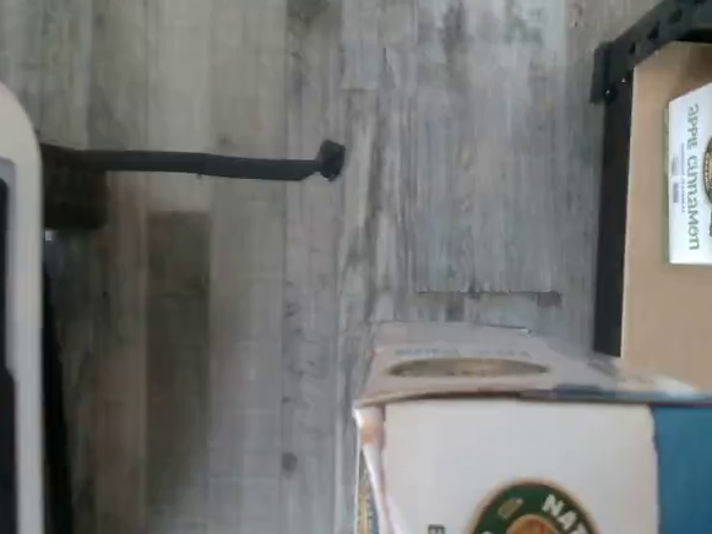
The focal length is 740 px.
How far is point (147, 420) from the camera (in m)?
0.66
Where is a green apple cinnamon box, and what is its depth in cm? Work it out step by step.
Pixel: (708, 121)
Opposite edges: (708, 83), (708, 262)
Apparent size = 262 - 83 = 179 px
Physical size ≈ 12.2 cm
Distance from the camera = focal length × physical size / apparent size = 740 × 12.2 / 179 = 50.4 cm
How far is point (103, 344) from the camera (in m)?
0.66
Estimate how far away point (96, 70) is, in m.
0.65
